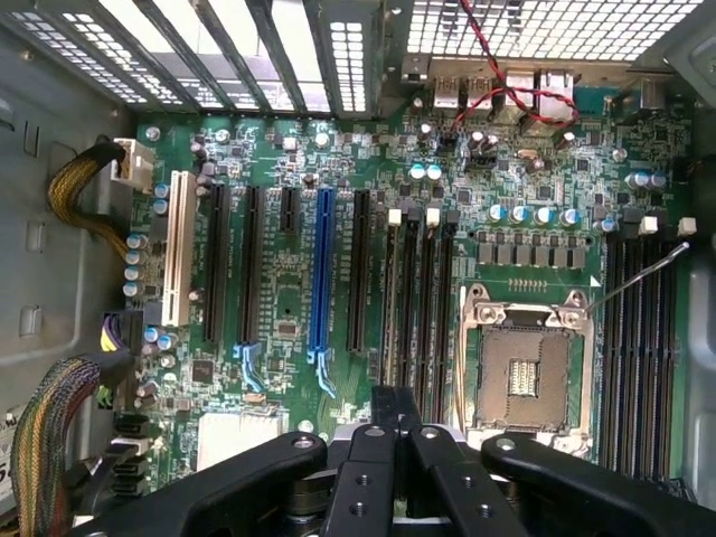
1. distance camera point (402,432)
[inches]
4.7 inches.
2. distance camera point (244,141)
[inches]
10.1 inches.
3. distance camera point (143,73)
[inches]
8.2 inches.
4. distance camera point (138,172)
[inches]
9.5 inches.
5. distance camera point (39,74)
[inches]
7.7 inches.
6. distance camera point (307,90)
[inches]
8.8 inches.
